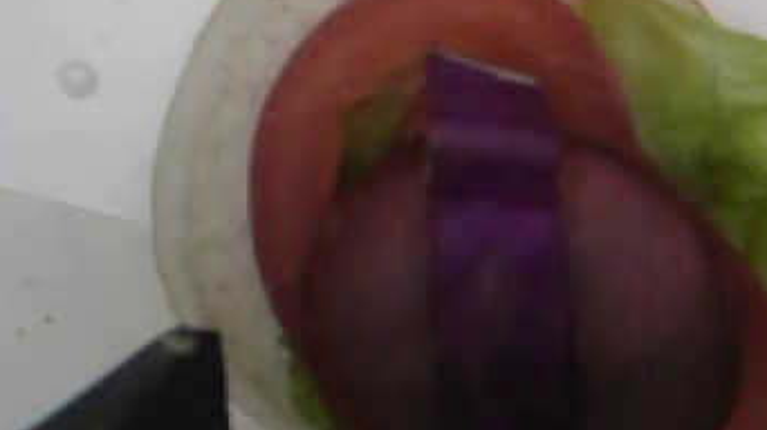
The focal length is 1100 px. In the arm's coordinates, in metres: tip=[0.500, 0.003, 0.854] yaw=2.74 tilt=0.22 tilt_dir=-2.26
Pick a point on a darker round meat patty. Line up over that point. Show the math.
Darker round meat patty: pixel (649, 316)
Where the gripper would land: (537, 363)
Gap right in the picture ≈ 0.015 m
Gap up in the picture ≈ 0.004 m
Picture right, in the arm's axes = (cos(yaw), sin(yaw)) = (cos(2.74), sin(2.74)) = (-0.920, 0.391)
Picture up, in the arm's axes = (-sin(yaw), cos(yaw)) = (-0.391, -0.920)
Move = gap right × picture right + gap up × picture up = 0.015 × (-0.920, 0.391) + 0.004 × (-0.391, -0.920) = (-0.015, 0.002) m
New position = tip + move = (0.500, 0.003) + (-0.015, 0.002) = (0.485, 0.005) m
Length of the move = √((-0.015)² + 0.002²) = 0.015 m
Already lined up (within 0.02 m)? 0.015 < 0.02, so yes
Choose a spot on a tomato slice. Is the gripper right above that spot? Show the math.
Tomato slice: pixel (355, 68)
Where the gripper would land: (537, 363)
Gap right in the picture ≈ -0.022 m
Gap up in the picture ≈ 0.035 m
Picture right, in the arm's axes = (cos(yaw), sin(yaw)) = (cos(2.74), sin(2.74)) = (-0.920, 0.391)
Picture up, in the arm's axes = (-sin(yaw), cos(yaw)) = (-0.391, -0.920)
Move = gap right × picture right + gap up × picture up = -0.022 × (-0.920, 0.391) + 0.035 × (-0.391, -0.920) = (0.007, -0.041) m
New position = tip + move = (0.500, 0.003) + (0.007, -0.041) = (0.507, -0.038) m
Length of the move = √(0.007² + (-0.041)²) = 0.042 m
Lined up (within 0.02 m)? 0.042 ≥ 0.02, so no
